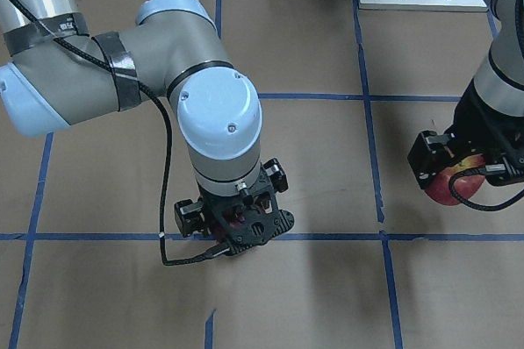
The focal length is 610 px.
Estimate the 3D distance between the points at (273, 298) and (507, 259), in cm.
33.5
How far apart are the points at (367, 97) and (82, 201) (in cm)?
46.6
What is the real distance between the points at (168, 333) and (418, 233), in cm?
37.2
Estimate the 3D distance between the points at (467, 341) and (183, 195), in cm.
43.3
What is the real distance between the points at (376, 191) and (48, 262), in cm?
47.1
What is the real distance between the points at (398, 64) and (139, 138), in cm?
44.3
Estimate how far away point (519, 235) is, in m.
0.875
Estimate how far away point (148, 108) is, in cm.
94.9
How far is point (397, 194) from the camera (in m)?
0.899
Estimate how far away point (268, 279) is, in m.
0.826
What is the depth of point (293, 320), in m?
0.801
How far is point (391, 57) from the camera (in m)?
1.029
